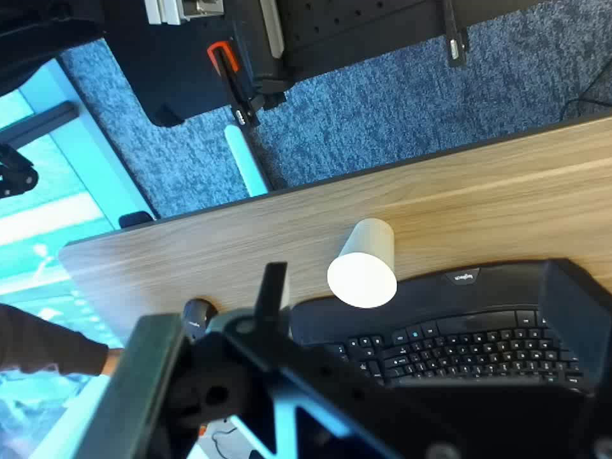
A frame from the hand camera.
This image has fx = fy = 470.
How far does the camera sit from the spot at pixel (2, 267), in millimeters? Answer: 2134 mm or so.
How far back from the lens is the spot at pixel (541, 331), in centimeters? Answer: The spot at pixel (541, 331) sits about 64.4 cm away.
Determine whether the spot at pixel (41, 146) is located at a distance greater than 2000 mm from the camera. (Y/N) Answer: N
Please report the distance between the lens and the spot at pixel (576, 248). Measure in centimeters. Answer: Roughly 59.8 cm from the viewpoint.
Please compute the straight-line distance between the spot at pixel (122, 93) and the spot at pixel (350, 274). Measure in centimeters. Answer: Just about 131.0 cm.
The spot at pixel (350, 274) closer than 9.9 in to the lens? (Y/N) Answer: N
